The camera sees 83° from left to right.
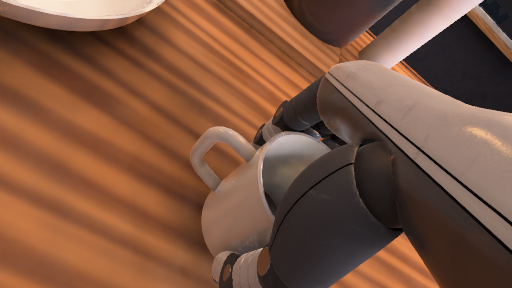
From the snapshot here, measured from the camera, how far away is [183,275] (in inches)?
9.38

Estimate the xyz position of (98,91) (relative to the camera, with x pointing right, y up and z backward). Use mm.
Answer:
(-147, 49, -270)

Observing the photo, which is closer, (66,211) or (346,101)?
(346,101)

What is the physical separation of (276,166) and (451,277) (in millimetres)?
183

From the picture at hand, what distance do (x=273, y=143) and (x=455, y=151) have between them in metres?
0.136

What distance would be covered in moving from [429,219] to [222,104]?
291 millimetres

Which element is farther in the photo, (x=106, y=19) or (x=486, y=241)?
(x=106, y=19)

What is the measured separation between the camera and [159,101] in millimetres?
301

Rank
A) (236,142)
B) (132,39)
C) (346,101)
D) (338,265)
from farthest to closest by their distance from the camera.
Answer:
(132,39)
(236,142)
(346,101)
(338,265)

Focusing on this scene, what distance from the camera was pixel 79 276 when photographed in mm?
202

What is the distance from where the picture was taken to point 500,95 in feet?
8.566

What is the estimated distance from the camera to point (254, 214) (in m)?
0.175

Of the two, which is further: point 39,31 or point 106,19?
point 39,31

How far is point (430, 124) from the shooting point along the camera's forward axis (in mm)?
88

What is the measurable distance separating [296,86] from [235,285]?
0.340m

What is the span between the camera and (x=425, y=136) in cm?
8.7

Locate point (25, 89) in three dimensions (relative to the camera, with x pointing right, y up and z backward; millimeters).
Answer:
(-189, 45, -237)

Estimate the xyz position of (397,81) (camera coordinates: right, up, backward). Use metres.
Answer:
(0.057, 0.025, -0.116)

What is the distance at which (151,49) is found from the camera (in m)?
0.326

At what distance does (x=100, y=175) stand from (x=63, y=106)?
69 mm

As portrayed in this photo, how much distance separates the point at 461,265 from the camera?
7.0 centimetres

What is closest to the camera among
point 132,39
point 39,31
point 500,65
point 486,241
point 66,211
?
point 486,241

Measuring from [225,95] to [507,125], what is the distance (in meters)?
0.305
